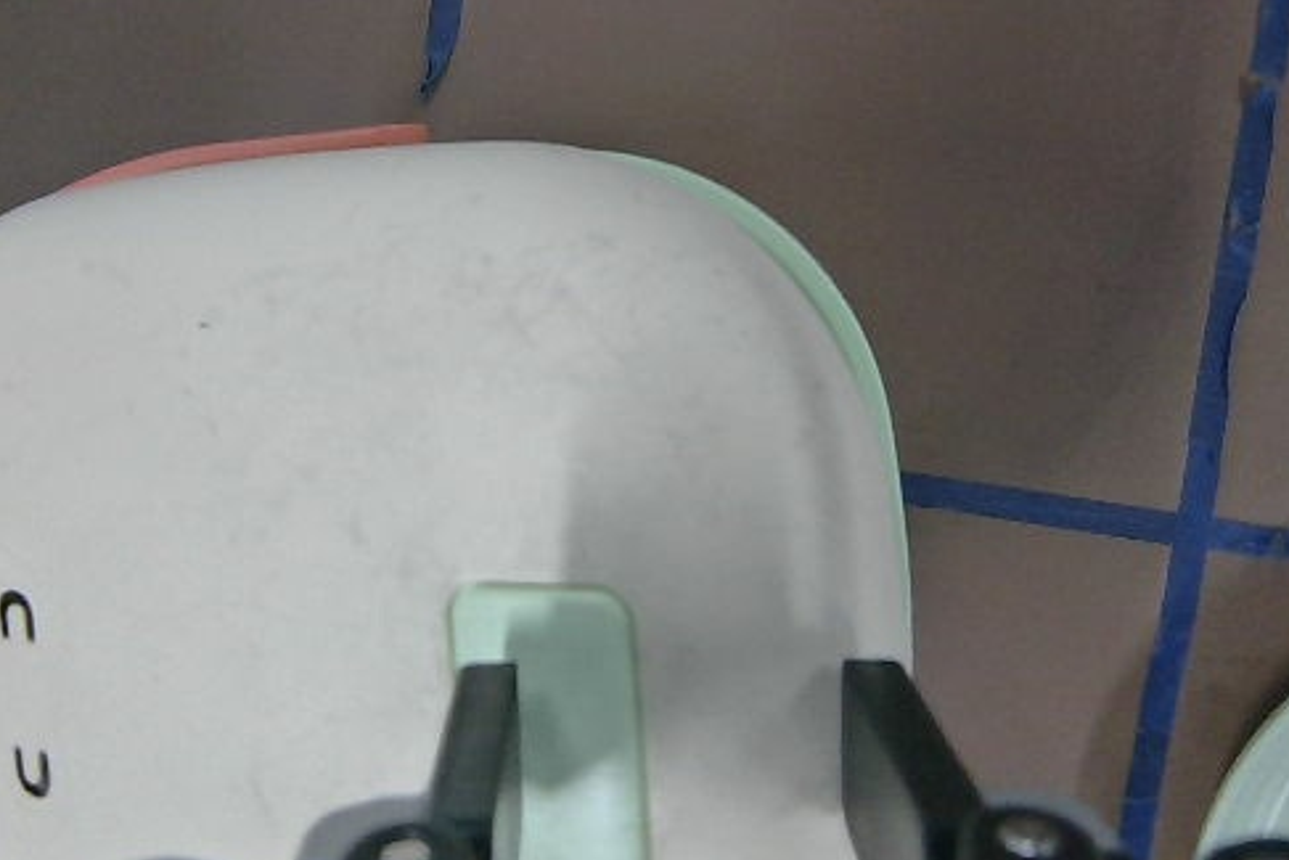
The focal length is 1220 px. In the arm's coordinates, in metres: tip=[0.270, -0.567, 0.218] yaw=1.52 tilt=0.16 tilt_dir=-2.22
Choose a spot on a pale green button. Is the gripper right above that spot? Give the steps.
Pale green button: pixel (546, 673)
Spot straight below the gripper: (682, 733)
Offset right in the picture: about -0.017 m
Offset up in the picture: about 0.008 m
Picture right, in the arm's axes = (cos(yaw), sin(yaw)) = (cos(1.52), sin(1.52)) = (0.051, 0.999)
Picture up, in the arm's axes = (-sin(yaw), cos(yaw)) = (-0.999, 0.051)
Move = offset right * picture right + offset up * picture up = -0.017 * (0.051, 0.999) + 0.008 * (-0.999, 0.051) = (-0.009, -0.017) m
Target = tip + move = (0.270, -0.567) + (-0.009, -0.017) = (0.261, -0.584) m
Distance to move = sqrt((-0.009)^2 + (-0.017)^2) = 0.019 m
Lined up (within 0.02 m)? 0.019 < 0.02, so yes
